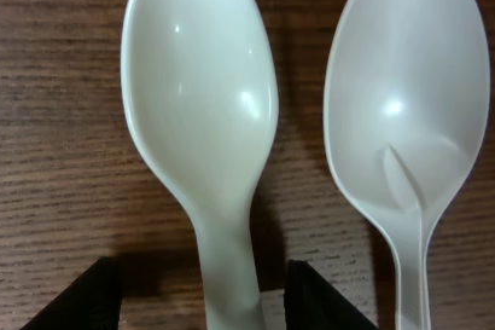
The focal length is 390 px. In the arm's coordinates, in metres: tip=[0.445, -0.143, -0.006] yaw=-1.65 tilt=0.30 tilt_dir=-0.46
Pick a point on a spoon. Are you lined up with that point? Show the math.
Spoon: at (407, 73)
Where the gripper would land: (200, 277)
Offset right in the picture ≈ 0.043 m
Offset up in the picture ≈ 0.049 m
Picture right, in the arm's axes = (cos(yaw), sin(yaw)) = (cos(-1.65), sin(-1.65)) = (-0.079, -0.997)
Picture up, in the arm's axes = (-sin(yaw), cos(yaw)) = (0.997, -0.079)
Move = offset right × picture right + offset up × picture up = 0.043 × (-0.079, -0.997) + 0.049 × (0.997, -0.079) = (0.045, -0.047) m
New position = tip + move = (0.445, -0.143) + (0.045, -0.047) = (0.490, -0.190) m
Distance to move = √(0.045² + (-0.047)²) = 0.065 m
Lined up (within 0.02 m)? 0.065 ≥ 0.02, so no
